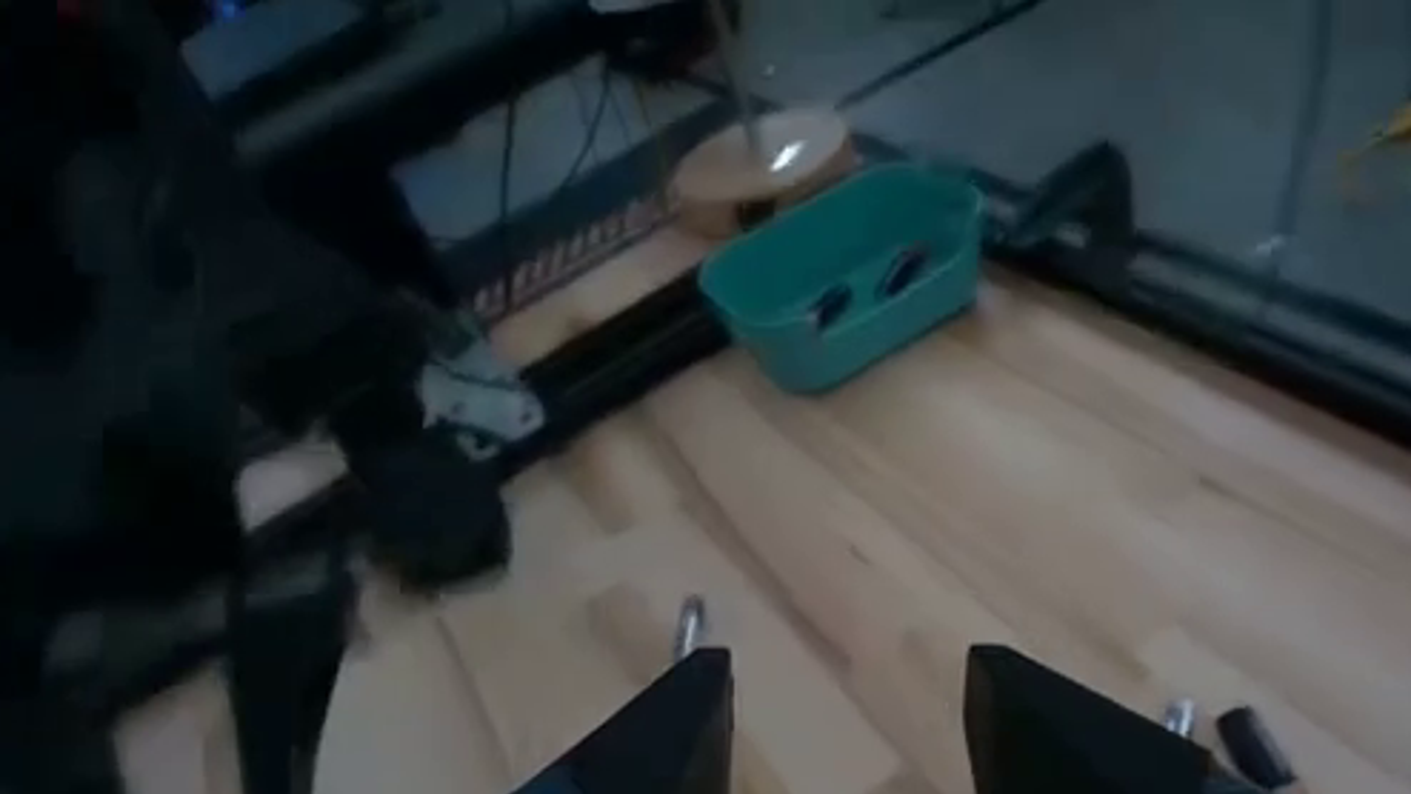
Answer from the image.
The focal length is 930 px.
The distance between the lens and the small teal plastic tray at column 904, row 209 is 58 centimeters.
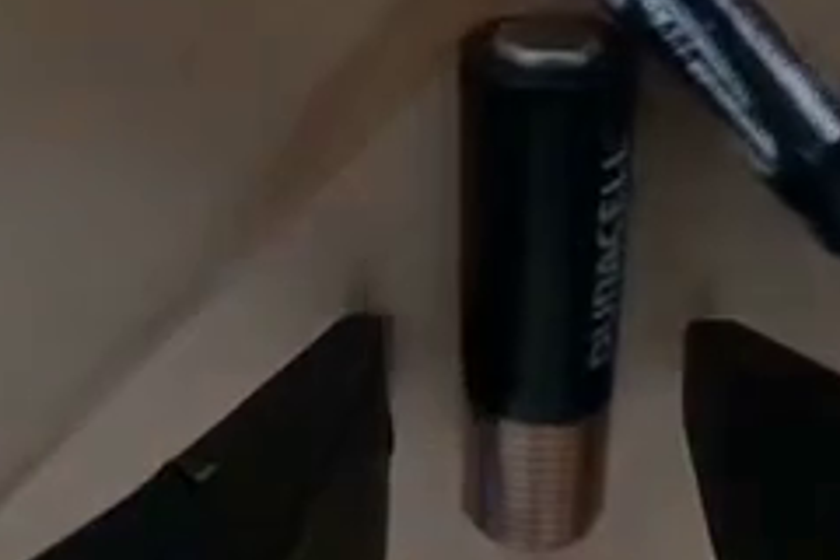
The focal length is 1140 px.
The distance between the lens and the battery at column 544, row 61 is 9 centimeters.
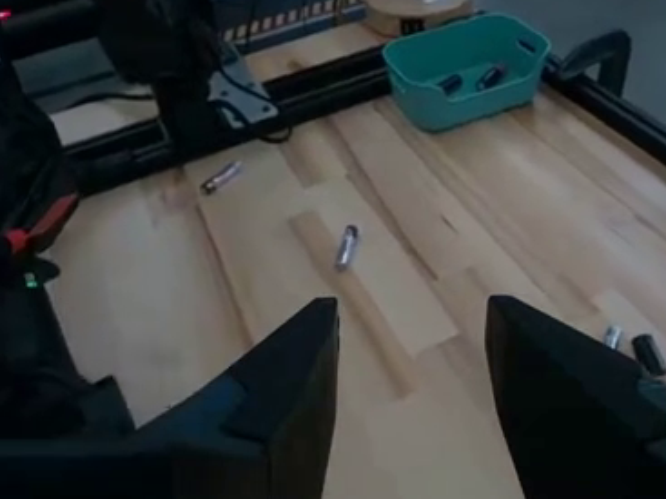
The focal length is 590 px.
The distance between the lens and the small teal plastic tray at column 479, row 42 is 65 centimeters.
